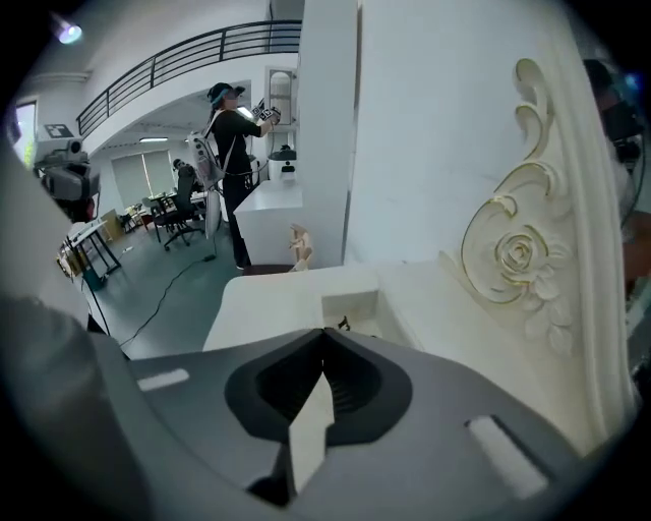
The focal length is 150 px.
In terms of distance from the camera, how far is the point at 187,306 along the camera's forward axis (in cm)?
112.6

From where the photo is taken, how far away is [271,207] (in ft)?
2.631

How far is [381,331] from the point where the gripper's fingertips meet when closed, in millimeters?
165

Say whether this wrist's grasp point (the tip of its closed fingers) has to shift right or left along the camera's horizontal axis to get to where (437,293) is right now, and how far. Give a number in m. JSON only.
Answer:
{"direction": "right", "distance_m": 0.178}

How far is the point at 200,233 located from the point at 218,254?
3.171 ft

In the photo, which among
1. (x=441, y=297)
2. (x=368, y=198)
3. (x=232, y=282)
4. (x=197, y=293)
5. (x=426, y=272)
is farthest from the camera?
(x=197, y=293)

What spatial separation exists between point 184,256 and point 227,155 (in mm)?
1645

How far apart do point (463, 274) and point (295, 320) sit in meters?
0.298

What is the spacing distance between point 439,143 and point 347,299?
38.0 centimetres

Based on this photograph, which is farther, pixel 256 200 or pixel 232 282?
pixel 256 200

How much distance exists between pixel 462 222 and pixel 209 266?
2142 millimetres

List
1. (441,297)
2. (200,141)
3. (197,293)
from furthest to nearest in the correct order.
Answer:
(197,293), (200,141), (441,297)

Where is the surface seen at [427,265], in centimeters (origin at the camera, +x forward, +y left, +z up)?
(25.1, -18.8, -1.3)

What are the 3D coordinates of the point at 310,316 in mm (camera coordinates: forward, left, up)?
(282, 27, -113)

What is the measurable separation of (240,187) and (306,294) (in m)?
1.181

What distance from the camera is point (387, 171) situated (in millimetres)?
463

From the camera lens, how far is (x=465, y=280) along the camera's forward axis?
18.6cm

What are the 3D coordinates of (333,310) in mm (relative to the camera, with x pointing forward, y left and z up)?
(242, -13, -86)

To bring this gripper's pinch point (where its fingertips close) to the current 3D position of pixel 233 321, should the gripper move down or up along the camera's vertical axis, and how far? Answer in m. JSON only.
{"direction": "down", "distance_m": 0.073}

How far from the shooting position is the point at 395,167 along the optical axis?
0.418 metres

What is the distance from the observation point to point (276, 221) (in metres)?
0.826

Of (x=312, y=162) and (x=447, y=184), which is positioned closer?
(x=447, y=184)

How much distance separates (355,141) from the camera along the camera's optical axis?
65.4 cm

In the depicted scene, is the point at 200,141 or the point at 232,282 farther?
the point at 200,141

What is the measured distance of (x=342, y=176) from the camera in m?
0.751

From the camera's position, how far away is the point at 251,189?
1.163m

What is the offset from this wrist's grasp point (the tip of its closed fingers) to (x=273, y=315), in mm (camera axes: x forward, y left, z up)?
(176, 95, -61)
